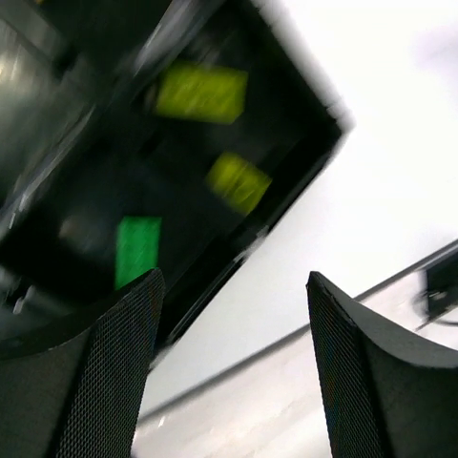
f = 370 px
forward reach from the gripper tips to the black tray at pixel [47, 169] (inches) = 3.1
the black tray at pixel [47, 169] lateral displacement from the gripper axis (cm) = left: 10.9
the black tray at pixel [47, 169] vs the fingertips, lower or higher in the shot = higher
